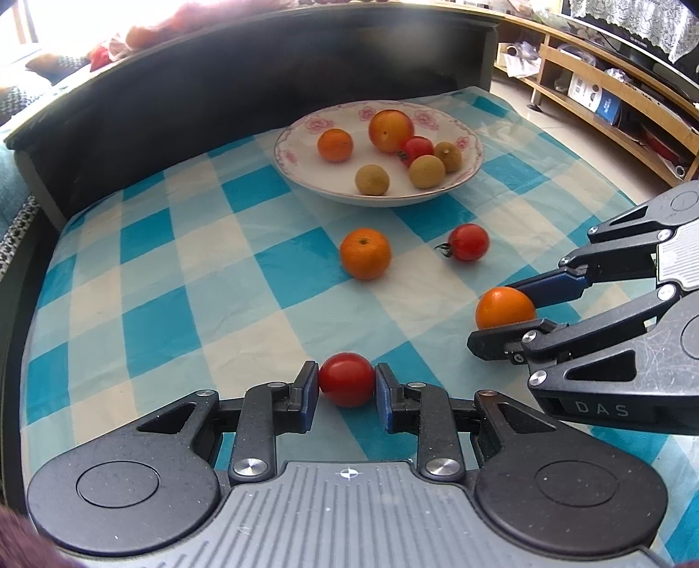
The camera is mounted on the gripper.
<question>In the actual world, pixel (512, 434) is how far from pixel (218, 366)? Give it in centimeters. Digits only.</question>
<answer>15.2</answer>
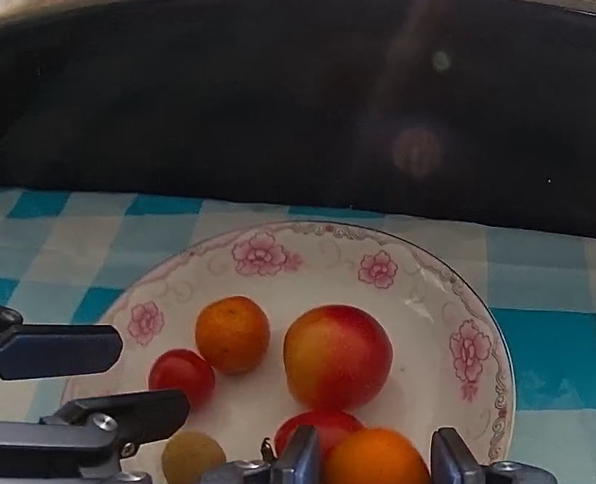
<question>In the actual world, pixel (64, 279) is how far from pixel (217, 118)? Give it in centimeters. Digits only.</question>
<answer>12.8</answer>
